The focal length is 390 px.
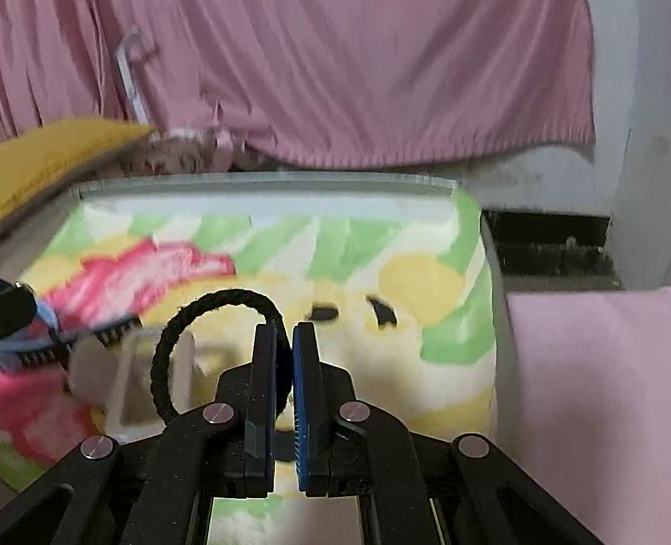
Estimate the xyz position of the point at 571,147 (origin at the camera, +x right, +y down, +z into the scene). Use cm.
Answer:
(83.0, -39.5, 111.1)

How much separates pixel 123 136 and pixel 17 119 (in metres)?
1.288

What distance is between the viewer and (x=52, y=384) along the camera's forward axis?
0.172 meters

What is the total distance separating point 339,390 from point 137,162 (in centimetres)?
86.0

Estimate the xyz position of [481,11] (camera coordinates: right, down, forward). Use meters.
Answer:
(0.455, -0.723, 0.879)

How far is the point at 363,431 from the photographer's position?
0.077 metres

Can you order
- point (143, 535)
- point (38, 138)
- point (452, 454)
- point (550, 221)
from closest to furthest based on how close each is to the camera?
point (143, 535), point (452, 454), point (38, 138), point (550, 221)

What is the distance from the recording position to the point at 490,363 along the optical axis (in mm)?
161

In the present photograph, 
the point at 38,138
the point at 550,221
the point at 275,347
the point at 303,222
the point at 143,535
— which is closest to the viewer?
the point at 143,535

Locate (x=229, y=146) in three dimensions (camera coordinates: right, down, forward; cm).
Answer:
(-31.5, -38.0, 109.7)

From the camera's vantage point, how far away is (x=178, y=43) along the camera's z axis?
3.526ft

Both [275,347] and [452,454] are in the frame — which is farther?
[275,347]

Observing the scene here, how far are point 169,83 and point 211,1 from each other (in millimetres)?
343

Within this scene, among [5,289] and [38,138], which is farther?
[38,138]

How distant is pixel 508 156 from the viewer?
3.896 ft

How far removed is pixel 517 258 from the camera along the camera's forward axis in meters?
1.391

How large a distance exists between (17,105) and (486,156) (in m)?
2.052

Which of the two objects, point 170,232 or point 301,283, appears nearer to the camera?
point 301,283

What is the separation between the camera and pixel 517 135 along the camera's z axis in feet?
3.618

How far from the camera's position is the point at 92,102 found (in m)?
1.209

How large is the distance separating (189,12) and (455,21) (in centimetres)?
84.2

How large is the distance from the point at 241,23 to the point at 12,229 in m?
0.936

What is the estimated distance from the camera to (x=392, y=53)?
3.354 feet
